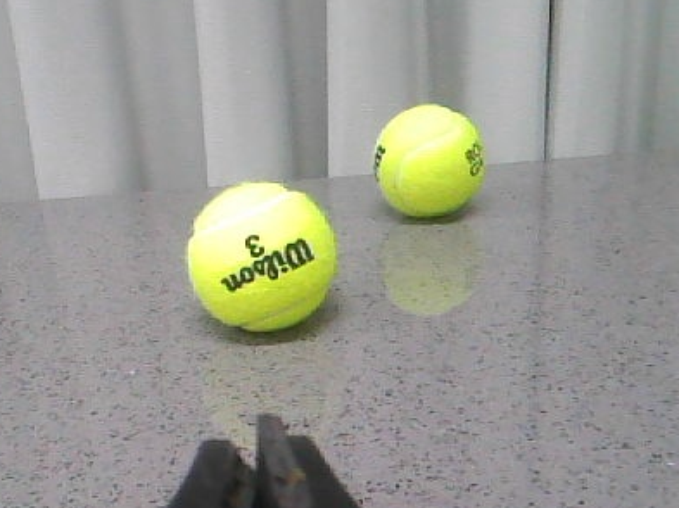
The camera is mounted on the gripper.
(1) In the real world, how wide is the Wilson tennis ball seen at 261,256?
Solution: 6.8 centimeters
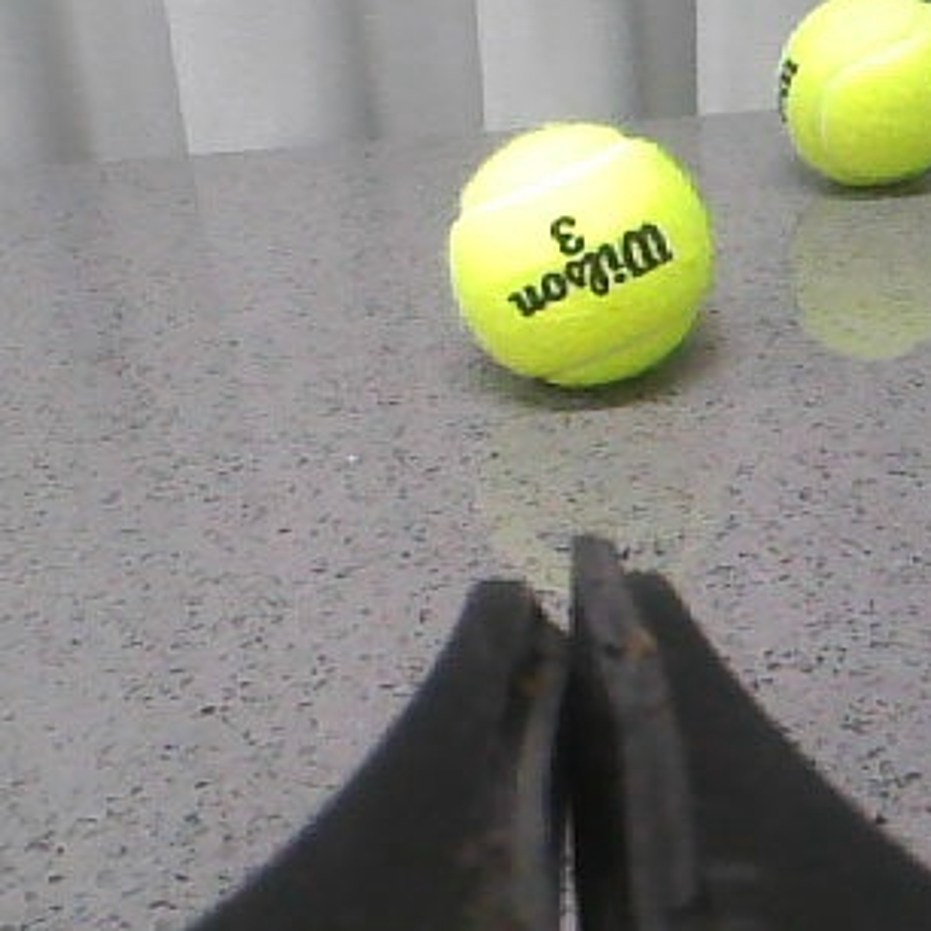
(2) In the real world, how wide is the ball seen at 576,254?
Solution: 6.9 centimeters
